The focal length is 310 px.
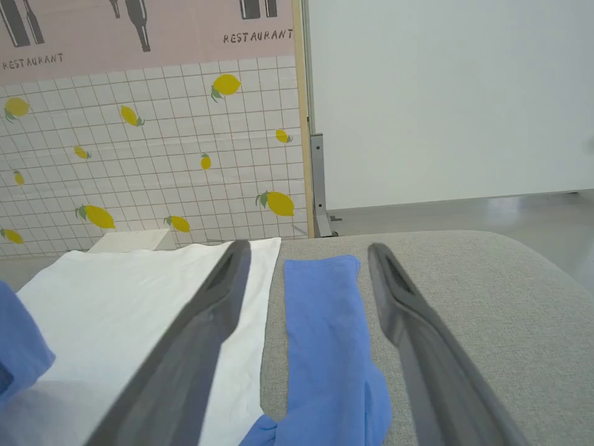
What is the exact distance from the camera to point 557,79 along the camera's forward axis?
96.1 centimetres

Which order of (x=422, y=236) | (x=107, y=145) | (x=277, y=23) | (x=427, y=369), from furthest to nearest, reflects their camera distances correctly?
1. (x=107, y=145)
2. (x=277, y=23)
3. (x=422, y=236)
4. (x=427, y=369)

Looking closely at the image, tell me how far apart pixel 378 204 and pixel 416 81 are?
0.441 metres

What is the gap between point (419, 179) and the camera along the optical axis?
3.709ft

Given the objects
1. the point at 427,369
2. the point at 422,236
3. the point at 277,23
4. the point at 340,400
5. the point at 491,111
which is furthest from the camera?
the point at 491,111

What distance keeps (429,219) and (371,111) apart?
0.491 meters

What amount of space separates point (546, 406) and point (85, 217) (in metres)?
1.187

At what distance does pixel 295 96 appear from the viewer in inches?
32.29

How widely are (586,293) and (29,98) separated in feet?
4.059

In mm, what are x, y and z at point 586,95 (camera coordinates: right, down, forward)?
(976, -429, 983)

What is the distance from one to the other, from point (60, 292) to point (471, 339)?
48.2cm

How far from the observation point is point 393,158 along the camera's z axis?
3.583ft

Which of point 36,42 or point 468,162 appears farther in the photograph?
point 468,162

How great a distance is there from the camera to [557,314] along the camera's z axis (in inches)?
11.89

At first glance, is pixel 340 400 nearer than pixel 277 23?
Yes

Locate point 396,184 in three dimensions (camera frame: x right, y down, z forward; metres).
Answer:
(0.372, -0.143, 1.138)

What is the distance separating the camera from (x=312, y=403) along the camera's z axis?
9.29 inches

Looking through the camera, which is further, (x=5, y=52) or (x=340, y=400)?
(x=5, y=52)

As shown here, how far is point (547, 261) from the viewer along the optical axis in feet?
1.291

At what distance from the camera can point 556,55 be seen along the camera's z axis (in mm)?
927

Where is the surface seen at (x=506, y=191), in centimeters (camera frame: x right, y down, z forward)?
(80.2, -12.2, 115.2)

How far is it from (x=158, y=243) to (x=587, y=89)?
58.64 inches

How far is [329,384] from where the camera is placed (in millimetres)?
249
